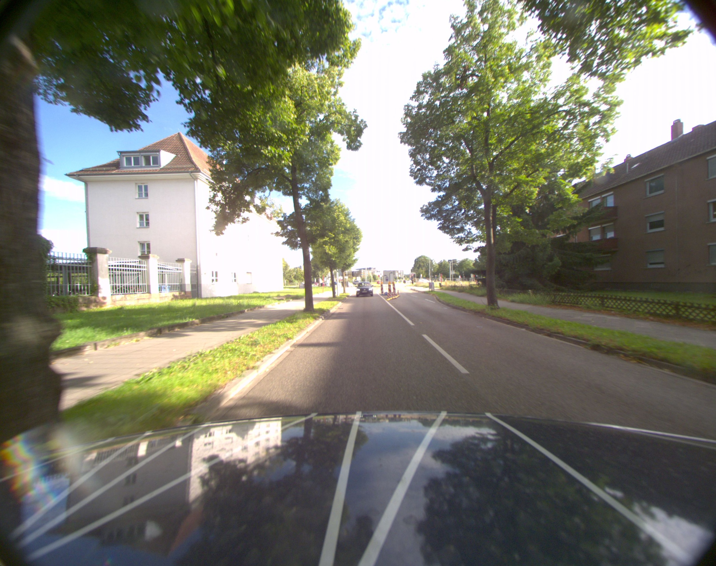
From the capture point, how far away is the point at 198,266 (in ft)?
76.0

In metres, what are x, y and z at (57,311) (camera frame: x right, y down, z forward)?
(-14.76, 1.24, 12.27)

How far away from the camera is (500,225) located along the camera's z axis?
1201 cm

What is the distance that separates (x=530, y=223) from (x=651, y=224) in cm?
935

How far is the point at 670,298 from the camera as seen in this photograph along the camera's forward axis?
607 inches

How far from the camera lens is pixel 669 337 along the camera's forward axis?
6.80 meters

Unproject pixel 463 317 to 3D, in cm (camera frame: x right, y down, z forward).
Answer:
(494, 149, 1199)

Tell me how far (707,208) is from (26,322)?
123 ft

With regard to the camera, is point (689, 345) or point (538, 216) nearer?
point (689, 345)

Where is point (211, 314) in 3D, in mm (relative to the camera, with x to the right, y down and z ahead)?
(-6951, 1357, 11790)

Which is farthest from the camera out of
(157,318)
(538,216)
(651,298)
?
(538,216)

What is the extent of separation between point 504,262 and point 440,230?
12.2 meters

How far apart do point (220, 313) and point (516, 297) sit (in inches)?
682

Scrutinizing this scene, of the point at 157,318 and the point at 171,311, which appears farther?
the point at 171,311

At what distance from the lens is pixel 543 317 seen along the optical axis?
1044 centimetres

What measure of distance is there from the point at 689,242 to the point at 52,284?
38.0 m

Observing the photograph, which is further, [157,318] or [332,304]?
[332,304]

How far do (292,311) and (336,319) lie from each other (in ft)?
11.9

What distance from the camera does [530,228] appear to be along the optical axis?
786 inches

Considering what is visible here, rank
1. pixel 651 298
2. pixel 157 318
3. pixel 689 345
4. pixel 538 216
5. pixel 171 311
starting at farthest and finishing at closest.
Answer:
pixel 538 216 > pixel 651 298 > pixel 171 311 > pixel 157 318 > pixel 689 345

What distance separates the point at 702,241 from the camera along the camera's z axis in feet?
53.9

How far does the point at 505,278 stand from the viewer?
76.7 ft

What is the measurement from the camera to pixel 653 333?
23.9 ft
